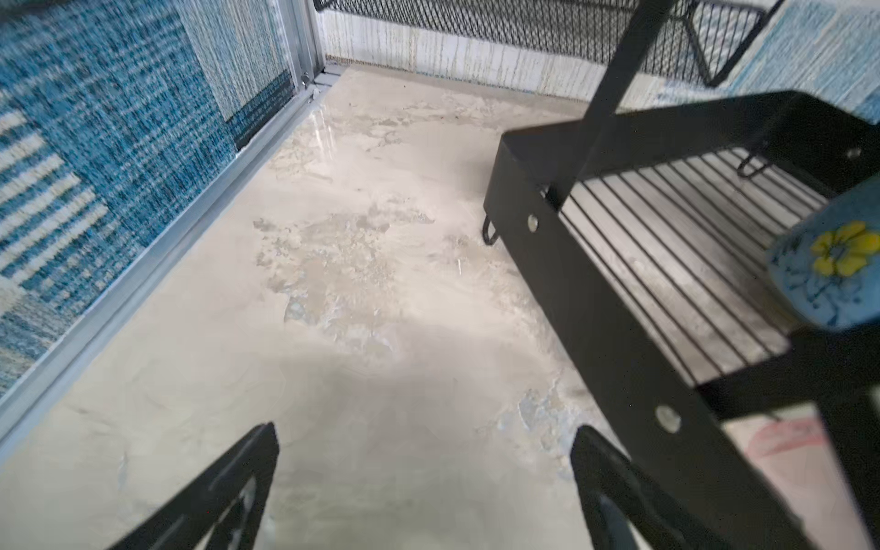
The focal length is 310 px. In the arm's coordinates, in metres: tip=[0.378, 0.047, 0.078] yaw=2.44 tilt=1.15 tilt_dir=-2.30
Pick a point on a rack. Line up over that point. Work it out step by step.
Rack: at (596, 305)
Going straight down, the gripper lands at: (417, 473)
Error right in the picture ≈ 0.071 m
Error up in the picture ≈ 0.049 m
Picture right, in the arm's axes = (cos(yaw), sin(yaw)) = (cos(2.44), sin(2.44)) = (-0.764, 0.645)
Picture up, in the arm's axes = (-sin(yaw), cos(yaw)) = (-0.645, -0.764)
Move = error right × picture right + error up × picture up = 0.071 × (-0.764, 0.645) + 0.049 × (-0.645, -0.764) = (-0.086, 0.008) m
Goal = tip + move = (0.378, 0.047) + (-0.086, 0.008) = (0.292, 0.055) m
Length of the move = √((-0.086)² + 0.008²) = 0.086 m
Lined up before moving (within 0.02 m)? 0.086 ≥ 0.02, so no
